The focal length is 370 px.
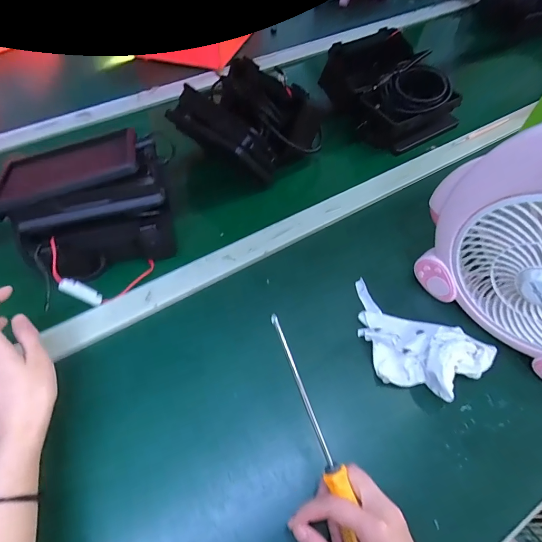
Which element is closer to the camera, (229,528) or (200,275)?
(229,528)

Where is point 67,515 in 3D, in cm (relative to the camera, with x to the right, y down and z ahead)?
(-19.1, 22.9, 34.7)

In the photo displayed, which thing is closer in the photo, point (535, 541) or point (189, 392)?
point (189, 392)

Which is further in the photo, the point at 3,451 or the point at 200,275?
the point at 200,275

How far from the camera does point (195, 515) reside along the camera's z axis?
1.171 ft

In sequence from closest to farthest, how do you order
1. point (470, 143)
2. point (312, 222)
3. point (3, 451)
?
point (3, 451)
point (312, 222)
point (470, 143)

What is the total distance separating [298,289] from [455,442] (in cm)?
24.9

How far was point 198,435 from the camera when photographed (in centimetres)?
40.4

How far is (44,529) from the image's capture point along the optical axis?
0.337 m

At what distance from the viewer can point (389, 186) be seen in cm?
56.9

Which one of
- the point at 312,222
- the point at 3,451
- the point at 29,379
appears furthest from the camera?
the point at 312,222

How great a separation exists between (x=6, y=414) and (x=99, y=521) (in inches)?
5.23

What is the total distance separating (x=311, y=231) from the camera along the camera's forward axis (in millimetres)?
538

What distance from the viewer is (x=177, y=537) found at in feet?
1.136

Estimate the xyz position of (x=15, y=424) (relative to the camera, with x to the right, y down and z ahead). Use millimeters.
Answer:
(-219, 131, 317)

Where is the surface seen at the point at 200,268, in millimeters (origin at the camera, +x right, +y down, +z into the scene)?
(-98, -4, 517)

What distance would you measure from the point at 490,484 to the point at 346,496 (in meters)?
0.166

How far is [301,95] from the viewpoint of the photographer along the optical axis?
1.846 ft

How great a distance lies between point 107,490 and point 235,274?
0.281 m

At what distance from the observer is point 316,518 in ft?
1.052

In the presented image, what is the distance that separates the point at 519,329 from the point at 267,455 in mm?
313

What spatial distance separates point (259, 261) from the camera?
523 mm

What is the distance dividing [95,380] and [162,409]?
81 mm
